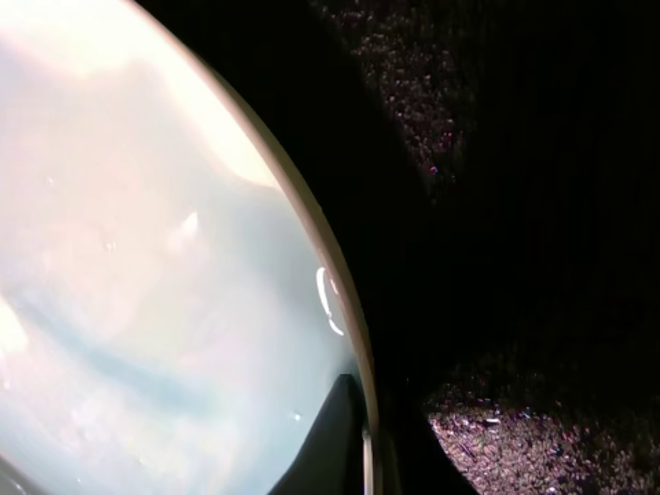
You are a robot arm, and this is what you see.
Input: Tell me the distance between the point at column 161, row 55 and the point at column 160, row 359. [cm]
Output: Roughly 7.8 centimeters
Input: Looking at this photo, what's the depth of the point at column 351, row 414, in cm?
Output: Roughly 7.6 centimeters
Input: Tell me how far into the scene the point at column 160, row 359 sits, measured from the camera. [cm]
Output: Roughly 12.5 centimeters
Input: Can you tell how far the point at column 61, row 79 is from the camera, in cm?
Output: Roughly 10.8 centimeters
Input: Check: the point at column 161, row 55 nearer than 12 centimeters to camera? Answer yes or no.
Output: Yes
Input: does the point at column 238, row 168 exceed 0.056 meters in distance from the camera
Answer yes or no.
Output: Yes
